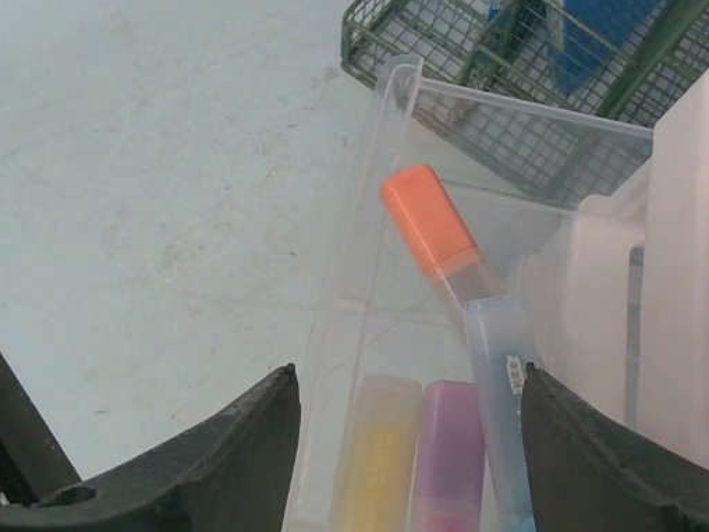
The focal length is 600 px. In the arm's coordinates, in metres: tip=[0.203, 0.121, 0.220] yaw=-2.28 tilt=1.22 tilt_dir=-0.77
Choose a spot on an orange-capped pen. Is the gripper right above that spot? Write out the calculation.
Orange-capped pen: at (417, 199)
Going straight down, the gripper lands at: (380, 415)
Offset right in the picture: about 0.012 m
Offset up in the picture: about 0.081 m
Picture right, in the arm's axes = (cos(yaw), sin(yaw)) = (cos(-2.28), sin(-2.28)) = (-0.651, -0.759)
Picture up, in the arm's axes = (-sin(yaw), cos(yaw)) = (0.759, -0.651)
Move = offset right * picture right + offset up * picture up = 0.012 * (-0.651, -0.759) + 0.081 * (0.759, -0.651) = (0.054, -0.062) m
New position = tip + move = (0.203, 0.121) + (0.054, -0.062) = (0.257, 0.059) m
Distance to move = sqrt(0.054^2 + (-0.062)^2) = 0.082 m
Lined up (within 0.02 m)? 0.082 >= 0.02, so no
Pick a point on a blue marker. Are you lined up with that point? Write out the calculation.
Blue marker: at (499, 332)
Going straight down, the gripper lands at: (380, 415)
Offset right in the picture: about 0.038 m
Offset up in the picture: about 0.026 m
Picture right, in the arm's axes = (cos(yaw), sin(yaw)) = (cos(-2.28), sin(-2.28)) = (-0.651, -0.759)
Picture up, in the arm's axes = (-sin(yaw), cos(yaw)) = (0.759, -0.651)
Move = offset right * picture right + offset up * picture up = 0.038 * (-0.651, -0.759) + 0.026 * (0.759, -0.651) = (-0.005, -0.046) m
New position = tip + move = (0.203, 0.121) + (-0.005, -0.046) = (0.198, 0.075) m
Distance to move = sqrt((-0.005)^2 + (-0.046)^2) = 0.046 m
Lined up (within 0.02 m)? 0.046 >= 0.02, so no
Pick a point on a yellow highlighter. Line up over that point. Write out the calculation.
Yellow highlighter: at (368, 515)
Going straight down, the gripper lands at: (380, 415)
Offset right in the picture: about -0.003 m
Offset up in the picture: about -0.033 m
Picture right, in the arm's axes = (cos(yaw), sin(yaw)) = (cos(-2.28), sin(-2.28)) = (-0.651, -0.759)
Picture up, in the arm's axes = (-sin(yaw), cos(yaw)) = (0.759, -0.651)
Move = offset right * picture right + offset up * picture up = -0.003 * (-0.651, -0.759) + (-0.033) * (0.759, -0.651) = (-0.023, 0.024) m
New position = tip + move = (0.203, 0.121) + (-0.023, 0.024) = (0.180, 0.145) m
Distance to move = sqrt((-0.023)^2 + 0.024^2) = 0.033 m
Lined up before the move (within 0.02 m)? 0.033 >= 0.02, so no
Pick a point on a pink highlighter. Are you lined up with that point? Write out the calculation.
Pink highlighter: at (449, 457)
Going straight down, the gripper lands at: (380, 415)
Offset right in the picture: about 0.023 m
Offset up in the picture: about -0.015 m
Picture right, in the arm's axes = (cos(yaw), sin(yaw)) = (cos(-2.28), sin(-2.28)) = (-0.651, -0.759)
Picture up, in the arm's axes = (-sin(yaw), cos(yaw)) = (0.759, -0.651)
Move = offset right * picture right + offset up * picture up = 0.023 * (-0.651, -0.759) + (-0.015) * (0.759, -0.651) = (-0.026, -0.008) m
New position = tip + move = (0.203, 0.121) + (-0.026, -0.008) = (0.177, 0.113) m
Distance to move = sqrt((-0.026)^2 + (-0.008)^2) = 0.027 m
Lined up (within 0.02 m)? 0.027 >= 0.02, so no
